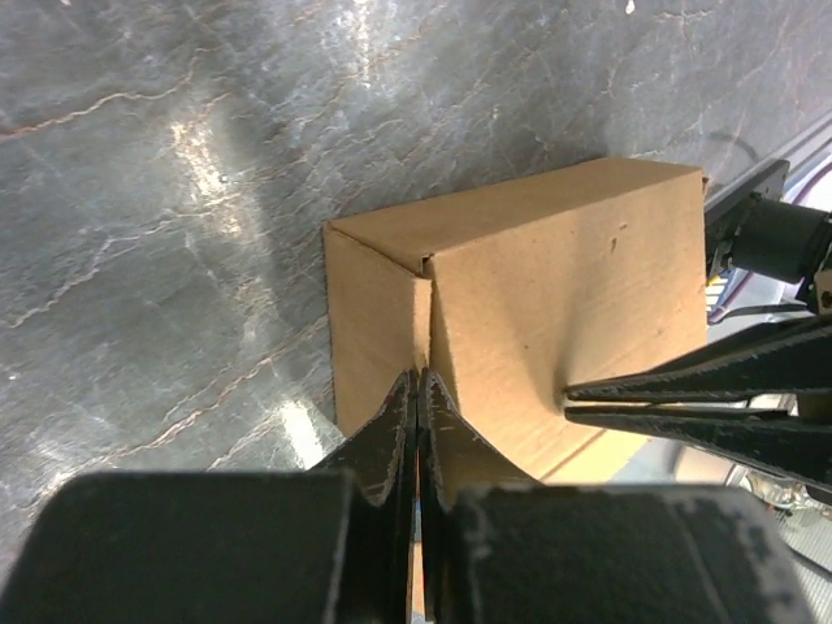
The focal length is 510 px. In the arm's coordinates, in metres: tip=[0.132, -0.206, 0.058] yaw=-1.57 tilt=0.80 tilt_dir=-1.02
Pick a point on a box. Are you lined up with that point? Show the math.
Box: at (536, 285)
Where the gripper would land, going straight down: (364, 346)
Gap right in the image ≈ 0.048 m
Gap up in the image ≈ 0.018 m
Image right, in the arm's axes = (cos(yaw), sin(yaw)) = (cos(-1.57), sin(-1.57)) = (0.001, -1.000)
Image up, in the arm's axes = (-sin(yaw), cos(yaw)) = (1.000, 0.001)
Move = gap right · image right + gap up · image up = 0.048 · (0.001, -1.000) + 0.018 · (1.000, 0.001) = (0.018, -0.048) m
Goal = tip + move = (0.132, -0.206) + (0.018, -0.048) = (0.150, -0.254) m
Distance to move = √(0.018² + (-0.048)²) = 0.051 m
Lined up (within 0.02 m)? 0.051 ≥ 0.02, so no
